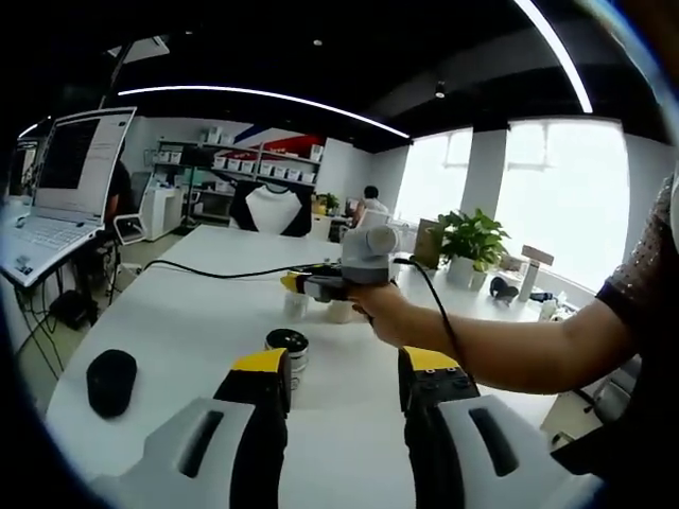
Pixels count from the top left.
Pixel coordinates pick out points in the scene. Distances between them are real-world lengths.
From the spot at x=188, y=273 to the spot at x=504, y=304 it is 115.2 centimeters.
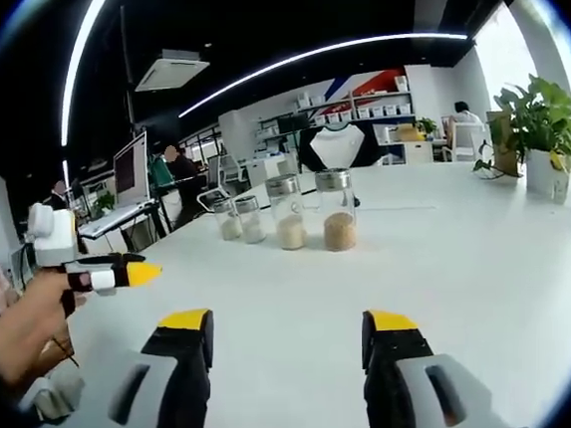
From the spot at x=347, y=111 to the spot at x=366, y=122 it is 407.1 centimeters.
